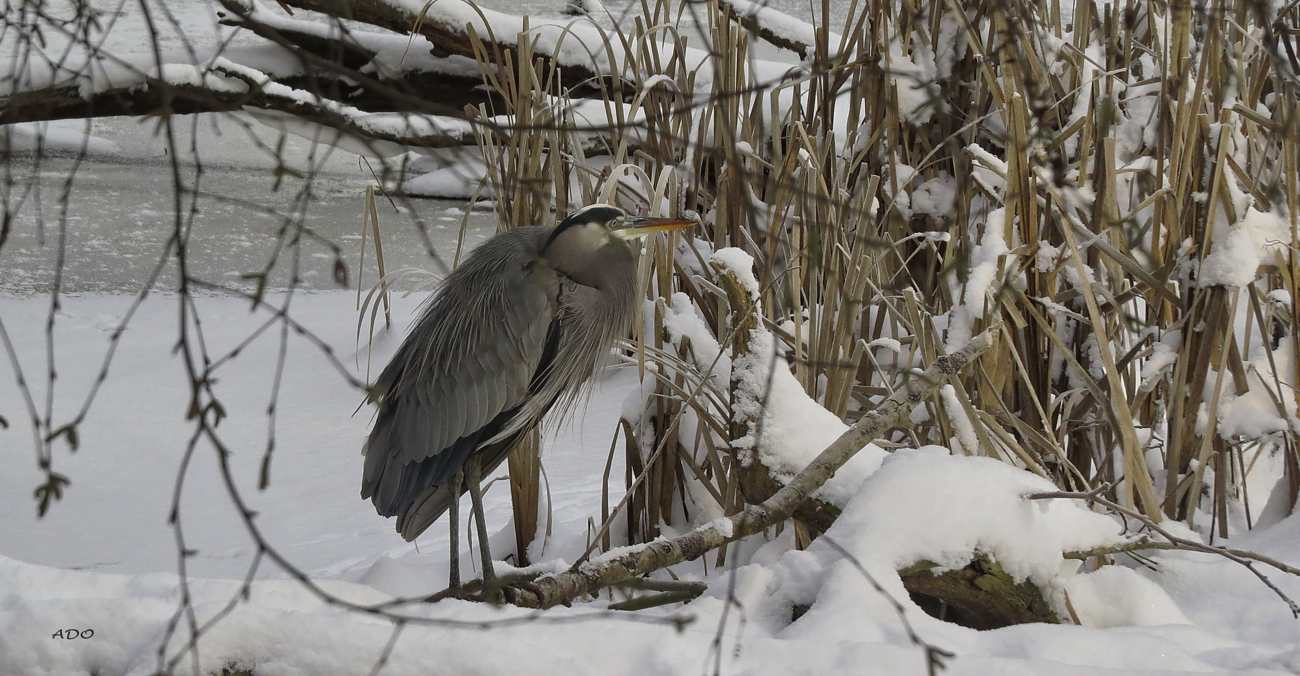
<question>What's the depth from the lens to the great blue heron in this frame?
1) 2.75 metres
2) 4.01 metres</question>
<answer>1)</answer>
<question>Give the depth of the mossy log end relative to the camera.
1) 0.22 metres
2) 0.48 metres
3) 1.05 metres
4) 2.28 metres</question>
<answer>4)</answer>
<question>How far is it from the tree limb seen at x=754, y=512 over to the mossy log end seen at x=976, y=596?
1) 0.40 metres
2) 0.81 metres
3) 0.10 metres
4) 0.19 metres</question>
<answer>1)</answer>
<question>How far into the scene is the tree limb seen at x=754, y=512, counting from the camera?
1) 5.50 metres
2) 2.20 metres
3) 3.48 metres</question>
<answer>2)</answer>
